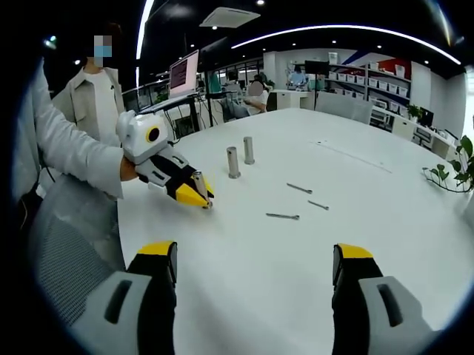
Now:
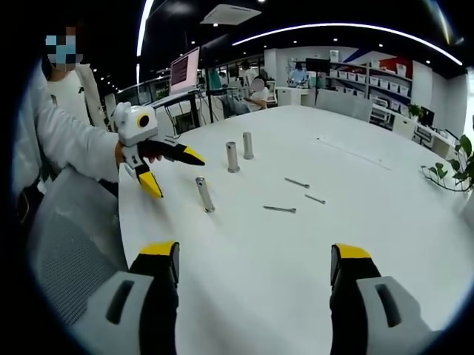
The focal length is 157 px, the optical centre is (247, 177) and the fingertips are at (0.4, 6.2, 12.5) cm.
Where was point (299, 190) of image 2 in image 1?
[302, 196]
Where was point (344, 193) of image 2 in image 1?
[346, 197]
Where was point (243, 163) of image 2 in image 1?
[244, 169]
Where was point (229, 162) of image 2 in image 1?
[230, 167]
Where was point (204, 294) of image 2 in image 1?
[203, 296]
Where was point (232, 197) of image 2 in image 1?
[233, 203]
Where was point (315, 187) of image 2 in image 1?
[317, 192]
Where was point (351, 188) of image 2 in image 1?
[353, 192]
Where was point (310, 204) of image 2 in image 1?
[313, 210]
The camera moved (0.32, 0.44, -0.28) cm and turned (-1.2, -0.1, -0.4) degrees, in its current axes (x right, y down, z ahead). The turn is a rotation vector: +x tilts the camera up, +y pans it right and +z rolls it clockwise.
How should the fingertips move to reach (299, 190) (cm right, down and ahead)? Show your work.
In image 1: (302, 196)
Lens distortion: small
Corrected for the turn = (302, 196) rotated by (1.2, 0.1, 0.4) degrees = (302, 193)
Disparity in x = 302 - 299 = 3 px, too small to triangulate
Estimated depth ≈ 27.5 cm
Right of the camera ≈ 9.5 cm
Down from the camera ≈ 2.3 cm
Offset = (right, down, depth) - fingertips = (9.5, 2.3, 27.5) - (0.4, 6.2, 12.5) = (9.1, -3.9, 15.0) cm
Between the fingers? no
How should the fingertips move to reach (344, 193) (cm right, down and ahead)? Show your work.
In image 1: (346, 197)
Lens distortion: too large to triangulate
Estimated depth ≈ 25.5 cm
Right of the camera ≈ 18.2 cm
Down from the camera ≈ 3.0 cm
Offset = (right, down, depth) - fingertips = (18.2, 3.0, 25.5) - (0.4, 6.2, 12.5) = (17.8, -3.2, 13.0) cm
Between the fingers? no
